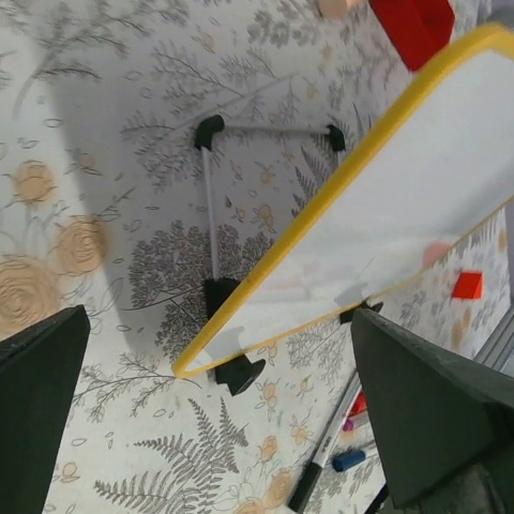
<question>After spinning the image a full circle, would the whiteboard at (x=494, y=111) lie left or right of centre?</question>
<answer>right</answer>
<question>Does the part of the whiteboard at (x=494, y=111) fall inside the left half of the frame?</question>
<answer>no</answer>
